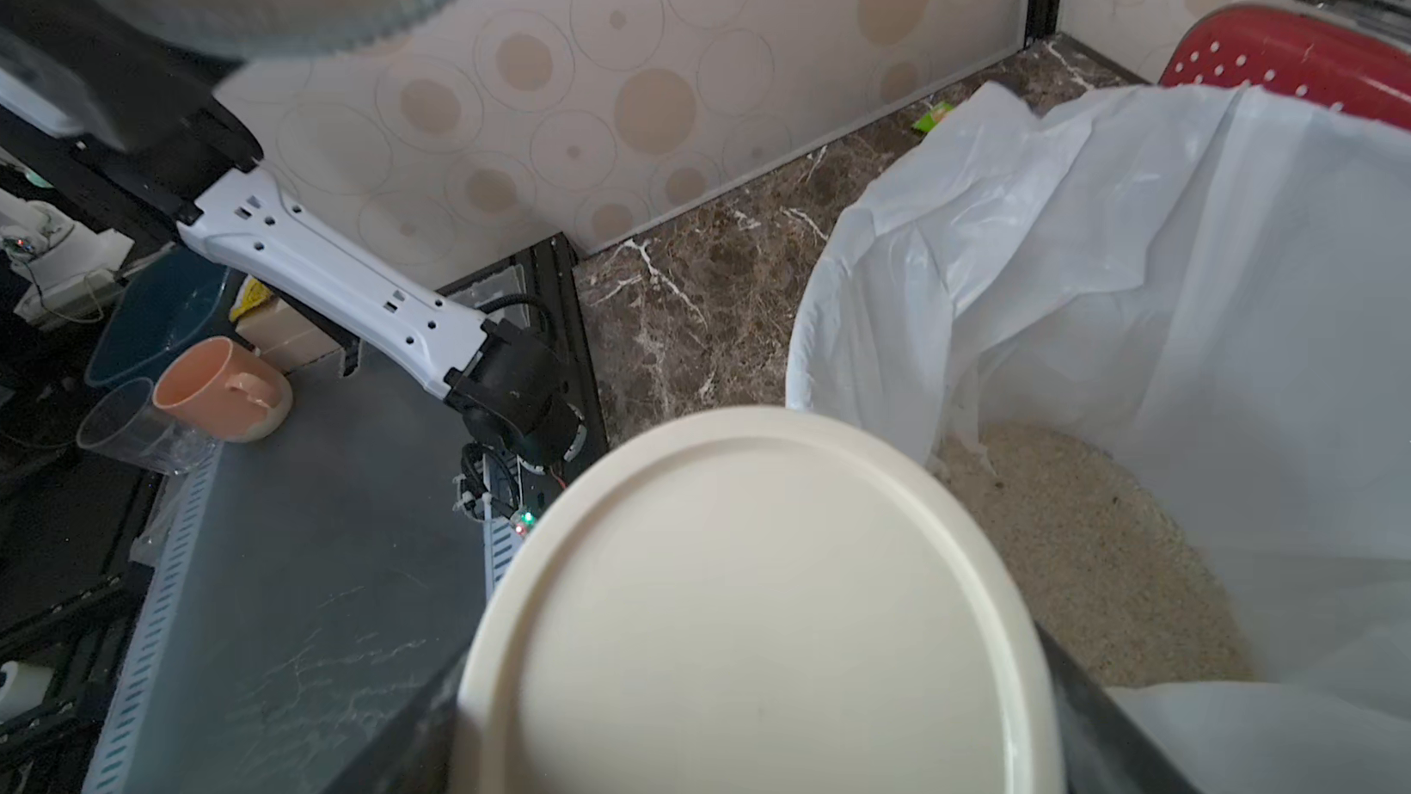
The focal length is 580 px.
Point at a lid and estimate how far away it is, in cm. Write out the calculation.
Position in the image: (754, 662)
Edge pixels: (481, 627), (1033, 627)
Apparent size = 1033 - 481 = 552 px
True size ≈ 7.5 cm
Depth = focal length × true size / apparent size = 580 × 7.5 / 552 = 7.9 cm
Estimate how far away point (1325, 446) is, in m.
0.27
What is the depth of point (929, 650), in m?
0.08
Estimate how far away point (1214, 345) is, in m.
0.31
